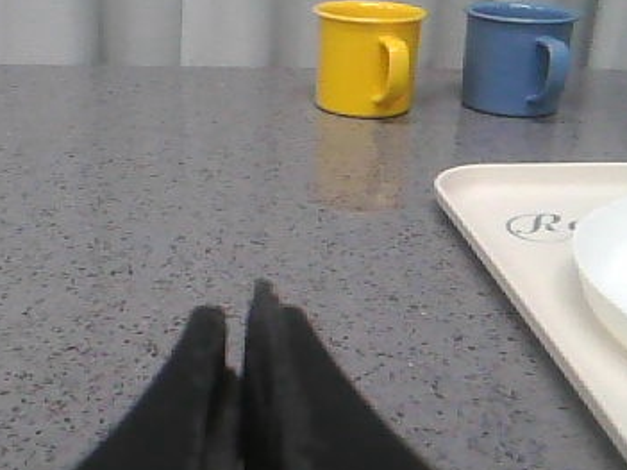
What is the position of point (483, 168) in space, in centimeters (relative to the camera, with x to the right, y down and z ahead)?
(8.8, -3.5, 46.0)

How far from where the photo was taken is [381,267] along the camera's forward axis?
37.5cm

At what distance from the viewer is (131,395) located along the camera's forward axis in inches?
10.97

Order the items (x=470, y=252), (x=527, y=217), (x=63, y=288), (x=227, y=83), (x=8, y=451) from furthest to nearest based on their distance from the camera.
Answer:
(x=227, y=83) > (x=527, y=217) > (x=470, y=252) > (x=63, y=288) > (x=8, y=451)

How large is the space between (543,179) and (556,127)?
5.19 inches

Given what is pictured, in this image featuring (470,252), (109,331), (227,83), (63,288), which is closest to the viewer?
(109,331)

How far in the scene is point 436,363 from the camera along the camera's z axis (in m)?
0.308

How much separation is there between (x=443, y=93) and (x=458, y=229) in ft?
0.875

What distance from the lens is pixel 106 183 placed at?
1.490 ft

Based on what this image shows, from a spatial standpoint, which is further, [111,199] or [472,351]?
[111,199]

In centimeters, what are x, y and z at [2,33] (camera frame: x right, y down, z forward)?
(-24.6, -15.9, 67.1)

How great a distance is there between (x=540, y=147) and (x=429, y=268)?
201 mm

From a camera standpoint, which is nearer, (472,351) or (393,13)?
(472,351)

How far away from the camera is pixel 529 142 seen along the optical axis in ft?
1.816

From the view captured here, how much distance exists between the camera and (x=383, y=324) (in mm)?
330

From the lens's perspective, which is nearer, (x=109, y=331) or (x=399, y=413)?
(x=399, y=413)

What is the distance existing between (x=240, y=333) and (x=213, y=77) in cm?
39.8

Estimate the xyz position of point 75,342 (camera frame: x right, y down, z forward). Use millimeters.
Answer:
(-83, 38, 306)

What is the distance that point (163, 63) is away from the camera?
0.713 meters

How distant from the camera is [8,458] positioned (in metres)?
0.249

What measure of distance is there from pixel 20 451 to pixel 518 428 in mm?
148

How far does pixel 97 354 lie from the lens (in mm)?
300
